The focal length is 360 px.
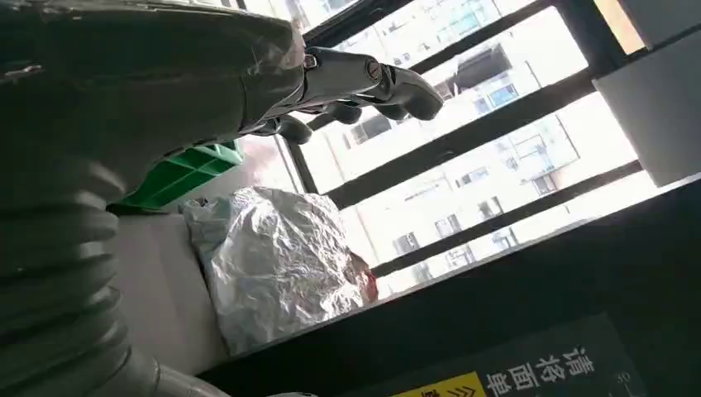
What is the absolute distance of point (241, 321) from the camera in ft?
1.212

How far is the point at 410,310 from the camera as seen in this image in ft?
0.834

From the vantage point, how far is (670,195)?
0.213 meters

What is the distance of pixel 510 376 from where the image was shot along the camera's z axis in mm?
231

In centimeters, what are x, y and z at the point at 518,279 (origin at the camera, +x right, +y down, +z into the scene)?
(10.8, 5.3, 23.5)

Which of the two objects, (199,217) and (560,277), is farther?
(199,217)

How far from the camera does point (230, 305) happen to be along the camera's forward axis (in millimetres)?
373

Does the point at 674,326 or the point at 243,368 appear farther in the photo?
the point at 243,368

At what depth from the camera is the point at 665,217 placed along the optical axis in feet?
0.699

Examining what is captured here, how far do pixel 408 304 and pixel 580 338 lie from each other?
0.110 metres

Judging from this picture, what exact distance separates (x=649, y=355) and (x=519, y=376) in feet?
0.247

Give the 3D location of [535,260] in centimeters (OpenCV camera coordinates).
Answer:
(11.8, 4.0, 23.3)

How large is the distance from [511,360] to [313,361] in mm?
142

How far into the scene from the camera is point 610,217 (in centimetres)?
22.1

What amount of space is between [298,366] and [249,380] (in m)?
0.046

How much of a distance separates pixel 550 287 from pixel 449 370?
0.088 m

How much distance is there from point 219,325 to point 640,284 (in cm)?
35.3

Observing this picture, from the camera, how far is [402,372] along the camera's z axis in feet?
0.825

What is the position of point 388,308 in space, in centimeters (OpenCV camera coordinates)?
(2.4, 8.0, 25.9)

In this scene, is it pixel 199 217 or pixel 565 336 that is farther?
pixel 199 217

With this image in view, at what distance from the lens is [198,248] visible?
1.243 ft
